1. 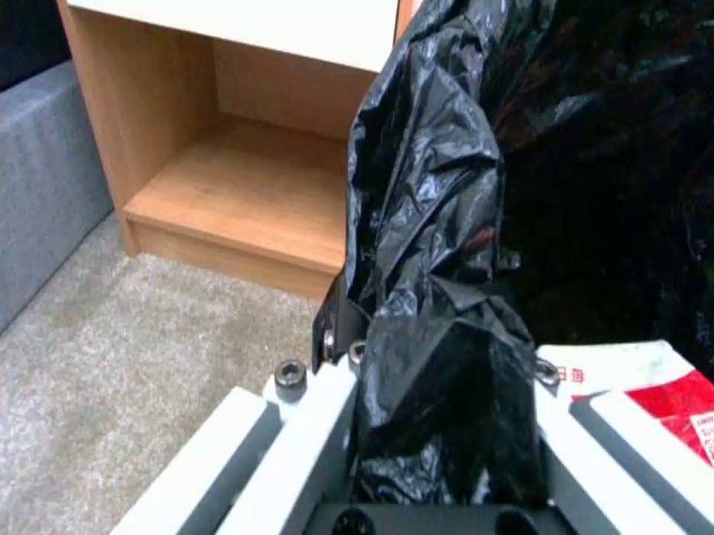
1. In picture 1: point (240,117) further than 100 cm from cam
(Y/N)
N
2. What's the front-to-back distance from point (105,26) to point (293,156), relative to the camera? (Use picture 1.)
roughly 22.2 cm
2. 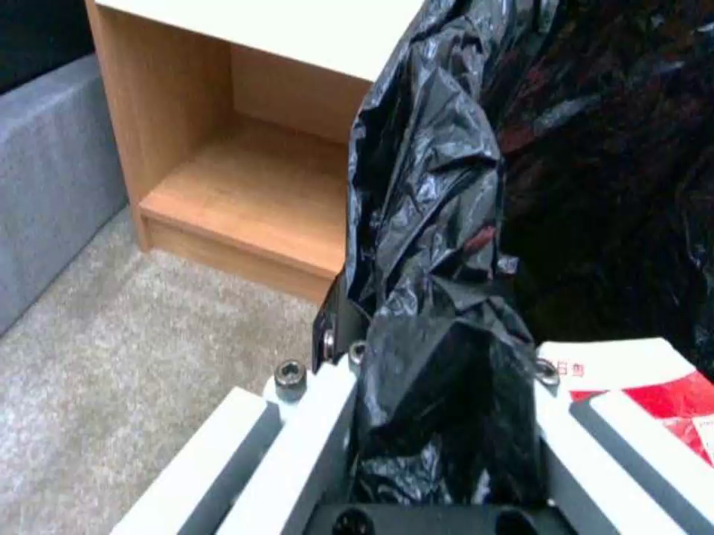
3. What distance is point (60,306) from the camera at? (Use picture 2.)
roughly 48.7 cm
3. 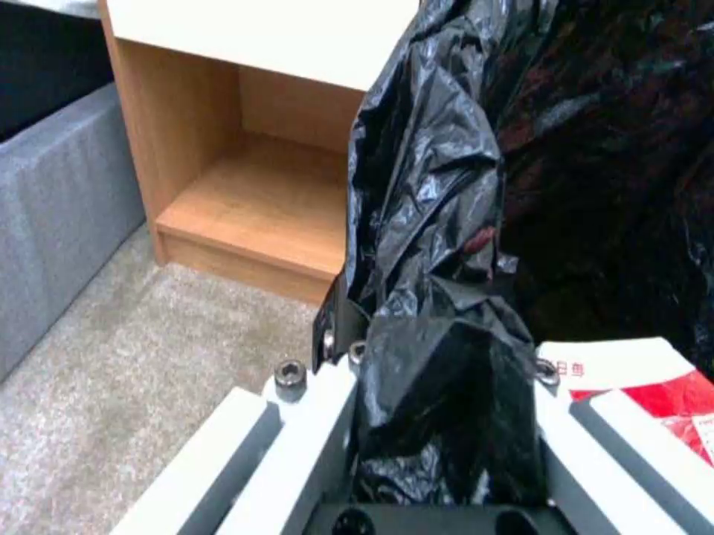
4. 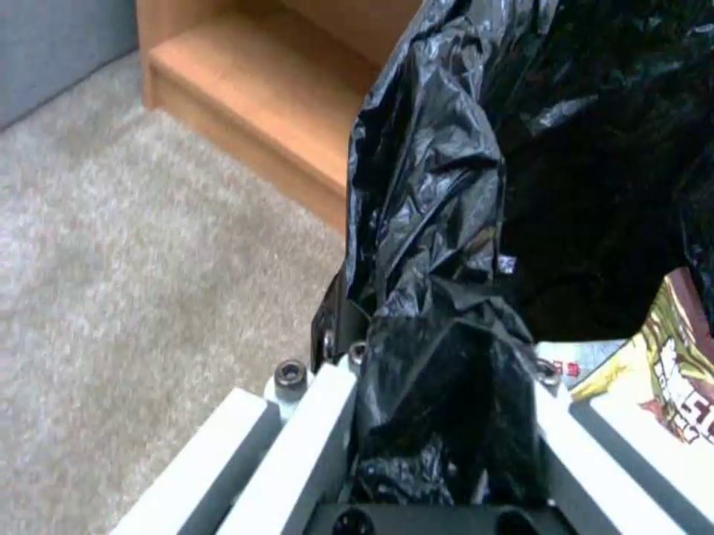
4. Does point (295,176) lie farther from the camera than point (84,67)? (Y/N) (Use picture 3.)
Y
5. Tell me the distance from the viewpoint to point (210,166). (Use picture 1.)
roughly 62.1 cm
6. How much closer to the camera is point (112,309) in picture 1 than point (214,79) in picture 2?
15.7 cm
